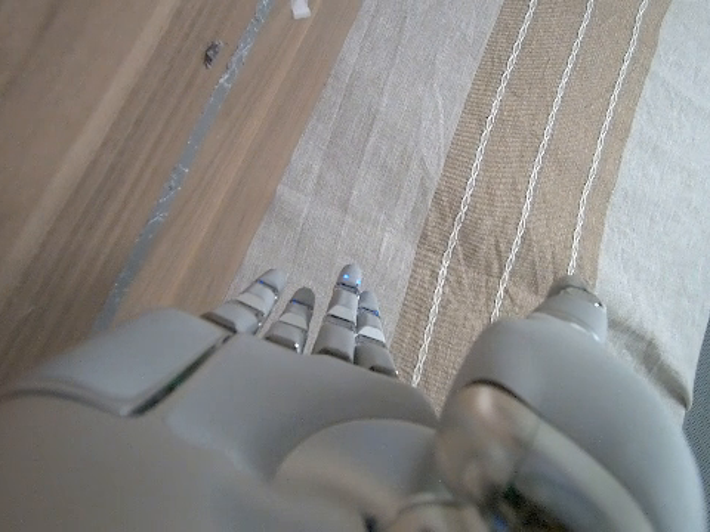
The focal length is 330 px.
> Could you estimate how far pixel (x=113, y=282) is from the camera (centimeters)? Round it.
approx. 22 centimeters
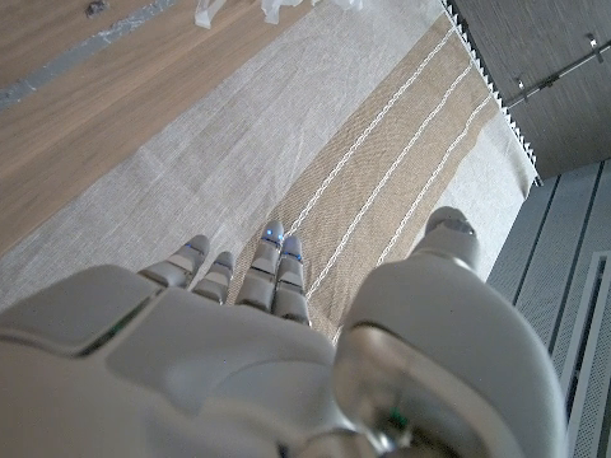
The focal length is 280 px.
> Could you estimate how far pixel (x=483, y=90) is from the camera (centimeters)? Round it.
approx. 96 centimeters
